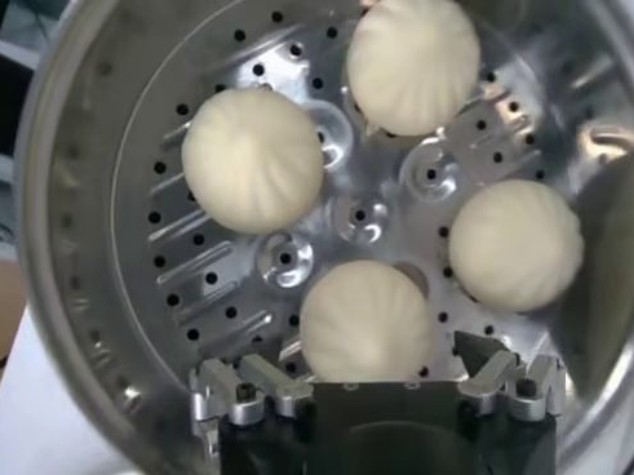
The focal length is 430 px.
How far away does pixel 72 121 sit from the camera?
19.9 cm

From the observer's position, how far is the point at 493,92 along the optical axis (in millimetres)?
248

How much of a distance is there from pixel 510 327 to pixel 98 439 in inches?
14.58

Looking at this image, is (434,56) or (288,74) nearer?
(434,56)

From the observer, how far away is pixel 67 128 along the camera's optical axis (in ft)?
0.64

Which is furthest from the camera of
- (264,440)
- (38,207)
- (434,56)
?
(434,56)

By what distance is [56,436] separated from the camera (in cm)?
39.6

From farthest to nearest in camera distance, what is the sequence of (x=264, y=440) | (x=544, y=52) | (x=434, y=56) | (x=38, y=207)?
(x=544, y=52) → (x=434, y=56) → (x=38, y=207) → (x=264, y=440)

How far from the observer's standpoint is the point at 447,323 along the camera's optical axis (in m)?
0.25

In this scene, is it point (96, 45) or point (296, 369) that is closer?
point (96, 45)

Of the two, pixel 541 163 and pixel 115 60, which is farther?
pixel 541 163

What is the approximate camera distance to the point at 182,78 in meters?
0.25

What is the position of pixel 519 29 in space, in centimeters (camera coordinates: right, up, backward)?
(11.6, 11.9, -23.5)

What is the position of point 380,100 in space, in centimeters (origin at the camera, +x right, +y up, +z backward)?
(3.3, 7.2, -22.1)

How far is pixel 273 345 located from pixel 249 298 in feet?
0.10

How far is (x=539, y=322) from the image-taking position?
0.815 feet

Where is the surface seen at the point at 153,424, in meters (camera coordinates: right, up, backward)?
(-0.074, -0.085, -0.197)

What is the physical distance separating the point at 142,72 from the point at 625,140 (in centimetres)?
25.6

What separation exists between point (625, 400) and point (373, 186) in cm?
16.9

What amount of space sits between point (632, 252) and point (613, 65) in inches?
3.69

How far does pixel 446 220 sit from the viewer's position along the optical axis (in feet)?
0.81

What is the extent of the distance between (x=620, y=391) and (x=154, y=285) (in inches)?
9.77

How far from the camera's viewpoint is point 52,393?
396 millimetres
